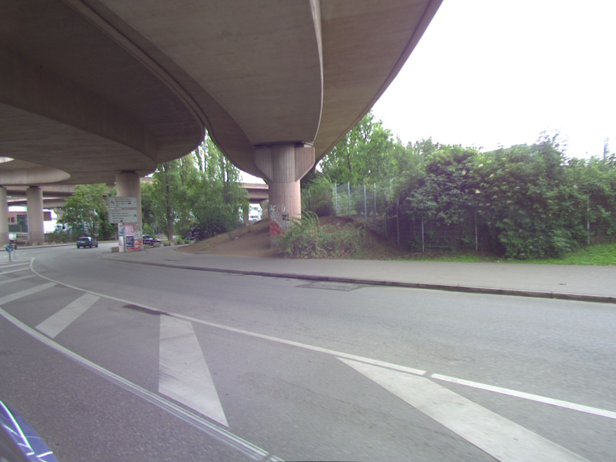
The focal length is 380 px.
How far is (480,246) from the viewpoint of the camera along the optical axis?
15159 millimetres

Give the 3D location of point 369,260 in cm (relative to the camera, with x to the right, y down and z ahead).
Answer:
(261, 123, 1630)

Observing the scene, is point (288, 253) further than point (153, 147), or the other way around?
point (153, 147)

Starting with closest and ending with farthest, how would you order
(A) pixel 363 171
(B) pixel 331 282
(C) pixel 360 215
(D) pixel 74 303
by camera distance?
(D) pixel 74 303
(B) pixel 331 282
(C) pixel 360 215
(A) pixel 363 171

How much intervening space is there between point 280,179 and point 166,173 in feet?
132

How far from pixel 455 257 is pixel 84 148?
813 inches

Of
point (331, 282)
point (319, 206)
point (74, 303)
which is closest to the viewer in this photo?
point (74, 303)

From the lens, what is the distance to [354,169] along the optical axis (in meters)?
52.5

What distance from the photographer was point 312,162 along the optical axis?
23.3 meters

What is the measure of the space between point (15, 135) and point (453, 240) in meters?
19.8

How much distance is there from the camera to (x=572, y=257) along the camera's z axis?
12563 millimetres

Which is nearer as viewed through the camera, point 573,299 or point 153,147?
point 573,299

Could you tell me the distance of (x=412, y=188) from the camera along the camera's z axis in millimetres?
17517

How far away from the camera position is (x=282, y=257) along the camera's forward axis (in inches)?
767

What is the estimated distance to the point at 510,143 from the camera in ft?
47.4

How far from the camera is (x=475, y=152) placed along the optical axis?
52.9 ft

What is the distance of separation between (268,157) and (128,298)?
588 inches

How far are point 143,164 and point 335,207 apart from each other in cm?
1664

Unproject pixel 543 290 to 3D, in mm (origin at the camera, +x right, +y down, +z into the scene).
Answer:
(5207, 1273, 8358)

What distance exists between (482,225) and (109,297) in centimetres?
1312

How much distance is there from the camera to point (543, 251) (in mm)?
13096

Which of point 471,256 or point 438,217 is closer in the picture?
point 471,256

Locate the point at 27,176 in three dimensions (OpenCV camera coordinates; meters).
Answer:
(-37.48, -7.08, 52.40)
